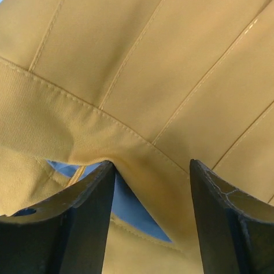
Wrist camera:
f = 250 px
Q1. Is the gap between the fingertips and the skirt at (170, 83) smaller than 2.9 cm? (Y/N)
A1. N.

